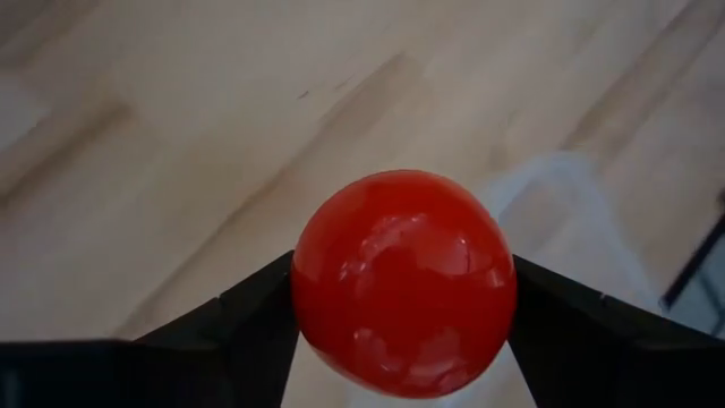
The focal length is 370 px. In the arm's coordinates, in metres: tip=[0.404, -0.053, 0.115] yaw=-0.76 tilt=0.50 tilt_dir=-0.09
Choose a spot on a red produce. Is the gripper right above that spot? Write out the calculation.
Red produce: at (403, 281)
Spot straight below the gripper: (398, 272)
Offset right in the picture ≈ -0.017 m
Offset up in the picture ≈ 0.006 m, after correcting for the viewing angle (in raw pixels, the point is below the landing spot)
Picture right, in the arm's axes = (cos(yaw), sin(yaw)) = (cos(-0.76), sin(-0.76)) = (0.725, -0.689)
Picture up, in the arm's axes = (-sin(yaw), cos(yaw)) = (0.689, 0.725)
Move = offset right * picture right + offset up * picture up = -0.017 * (0.725, -0.689) + 0.006 * (0.689, 0.725) = (-0.008, 0.016) m
Target = tip + move = (0.404, -0.053) + (-0.008, 0.016) = (0.396, -0.037) m
Length of the move = sqrt((-0.008)^2 + 0.016^2) = 0.018 m
Lined up (within 0.02 m)? 0.018 < 0.02, so yes
